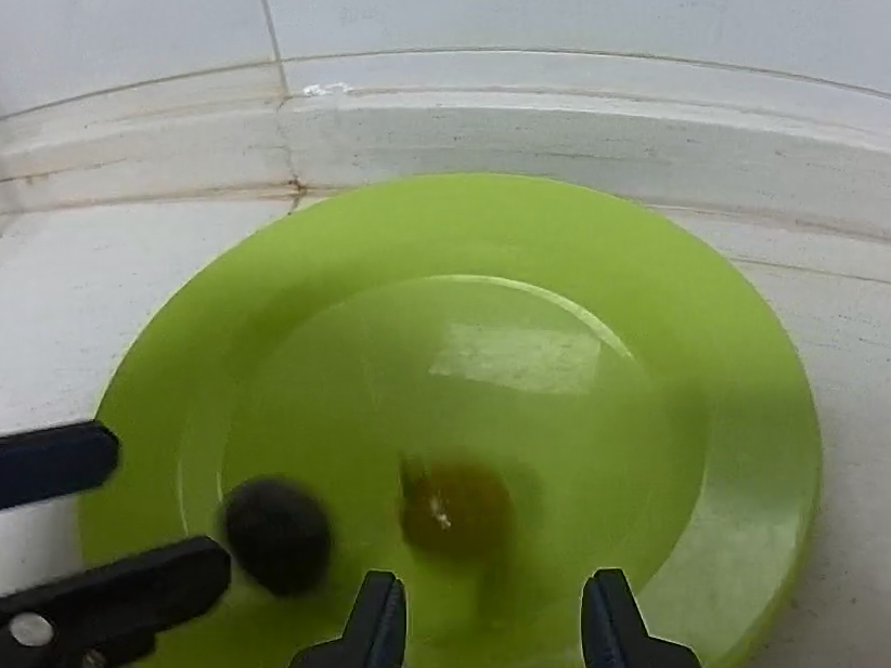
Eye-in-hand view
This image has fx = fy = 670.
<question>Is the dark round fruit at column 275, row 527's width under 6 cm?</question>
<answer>yes</answer>
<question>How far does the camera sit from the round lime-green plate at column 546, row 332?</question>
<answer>21.5 cm</answer>
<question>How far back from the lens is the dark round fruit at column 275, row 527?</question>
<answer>15.2 cm</answer>
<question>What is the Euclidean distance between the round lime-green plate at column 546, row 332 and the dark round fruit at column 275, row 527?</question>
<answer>10.7 cm</answer>
